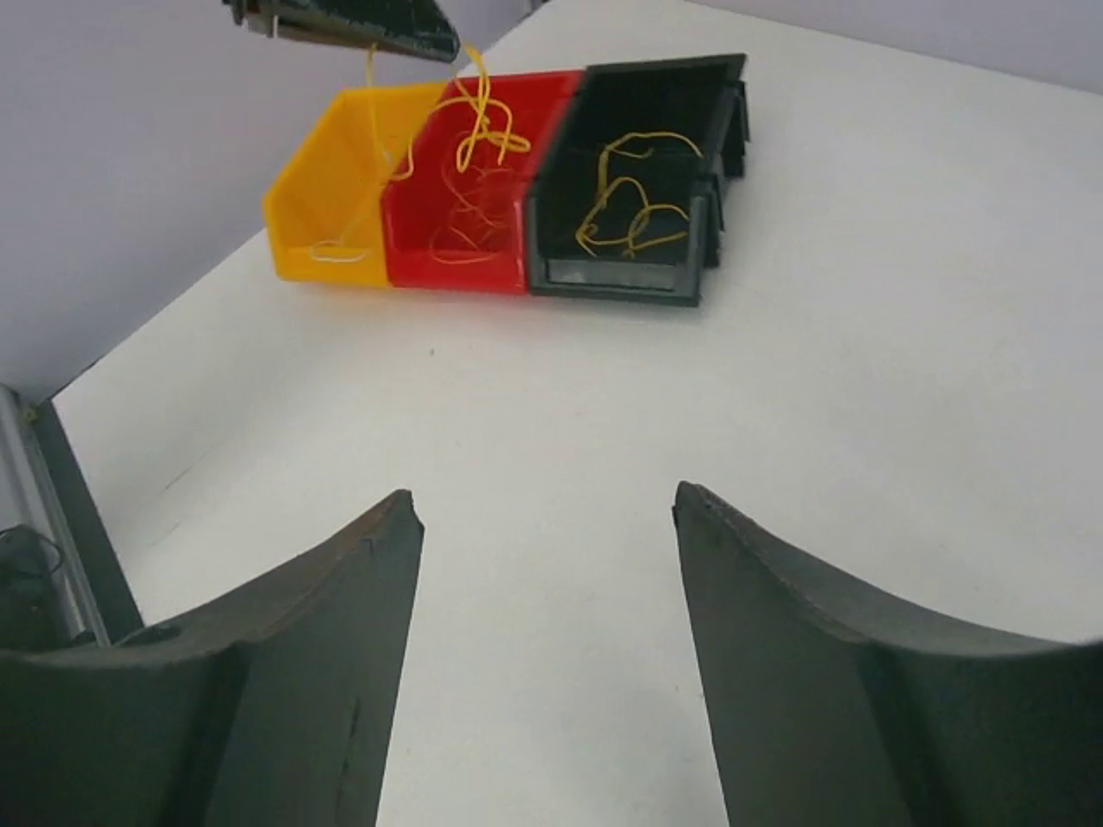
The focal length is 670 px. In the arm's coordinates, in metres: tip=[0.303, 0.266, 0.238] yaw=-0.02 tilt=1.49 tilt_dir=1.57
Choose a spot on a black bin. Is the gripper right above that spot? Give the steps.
Black bin: pixel (695, 95)
Going straight down, the gripper lands at: (686, 707)
Gap right in the image ≈ 0.062 m
Gap up in the image ≈ 0.391 m
Image right, in the arm's axes = (cos(yaw), sin(yaw)) = (cos(-0.02), sin(-0.02)) = (1.000, -0.020)
Image up, in the arm's axes = (-sin(yaw), cos(yaw)) = (0.020, 1.000)
Move = gap right × image right + gap up × image up = 0.062 × (1.000, -0.020) + 0.391 × (0.020, 1.000) = (0.070, 0.390) m
Goal = tip + move = (0.303, 0.266) + (0.070, 0.390) = (0.373, 0.656) m
Length of the move = √(0.070² + 0.390²) = 0.396 m
Lined up (within 0.02 m)? 0.396 ≥ 0.02, so no
